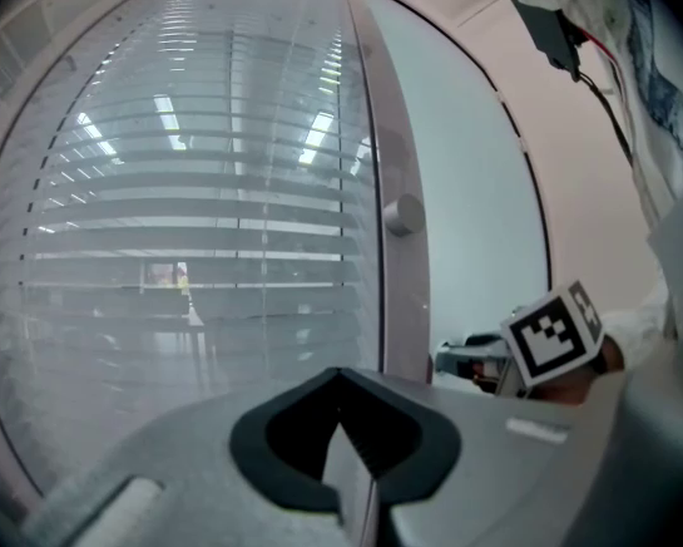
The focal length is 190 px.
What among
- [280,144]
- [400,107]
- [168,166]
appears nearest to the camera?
[168,166]

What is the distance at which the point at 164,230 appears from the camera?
88 mm

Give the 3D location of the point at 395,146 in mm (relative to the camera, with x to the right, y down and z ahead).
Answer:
(51, -117, 152)

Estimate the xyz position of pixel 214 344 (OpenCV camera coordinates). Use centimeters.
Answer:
(-7.9, 4.5, 10.0)

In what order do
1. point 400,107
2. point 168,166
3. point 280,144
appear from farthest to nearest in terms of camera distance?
point 400,107 > point 280,144 > point 168,166

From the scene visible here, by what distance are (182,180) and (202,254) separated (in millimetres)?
55

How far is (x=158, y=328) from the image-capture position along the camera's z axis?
0.085 meters

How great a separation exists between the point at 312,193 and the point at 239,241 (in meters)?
0.062

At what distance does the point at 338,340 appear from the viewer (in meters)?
0.133

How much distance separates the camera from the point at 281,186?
4.83 inches

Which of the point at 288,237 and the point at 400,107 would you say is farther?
the point at 400,107

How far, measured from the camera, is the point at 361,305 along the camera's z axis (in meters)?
0.141

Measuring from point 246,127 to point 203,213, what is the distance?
78 mm

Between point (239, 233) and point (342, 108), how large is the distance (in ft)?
0.502

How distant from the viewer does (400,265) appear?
5.58 inches

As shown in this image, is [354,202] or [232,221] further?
[354,202]

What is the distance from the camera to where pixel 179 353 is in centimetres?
9.0

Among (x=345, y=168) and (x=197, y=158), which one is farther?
(x=345, y=168)

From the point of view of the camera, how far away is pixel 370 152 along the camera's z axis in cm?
14.7

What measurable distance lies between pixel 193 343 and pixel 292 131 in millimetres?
171

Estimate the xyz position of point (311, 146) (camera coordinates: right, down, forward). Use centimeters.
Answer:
(-2.3, -10.3, 13.4)

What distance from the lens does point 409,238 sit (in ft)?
0.479

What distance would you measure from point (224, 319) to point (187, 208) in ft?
0.248
